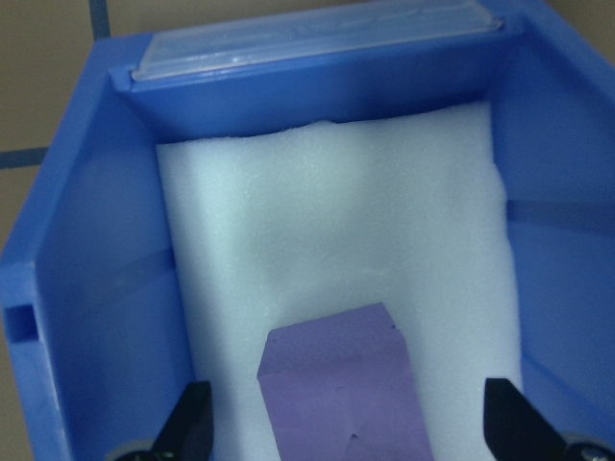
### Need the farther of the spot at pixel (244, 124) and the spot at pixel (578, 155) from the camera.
the spot at pixel (244, 124)

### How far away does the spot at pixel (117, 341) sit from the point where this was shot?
6.6 inches

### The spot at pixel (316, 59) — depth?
7.3 inches

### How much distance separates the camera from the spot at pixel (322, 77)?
7.6 inches

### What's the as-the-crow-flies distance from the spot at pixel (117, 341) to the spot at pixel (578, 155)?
7.3 inches

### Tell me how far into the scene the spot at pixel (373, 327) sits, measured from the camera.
7.9 inches

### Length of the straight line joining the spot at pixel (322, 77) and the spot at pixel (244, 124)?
1.9 inches

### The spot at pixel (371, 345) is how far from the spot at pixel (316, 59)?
4.8 inches

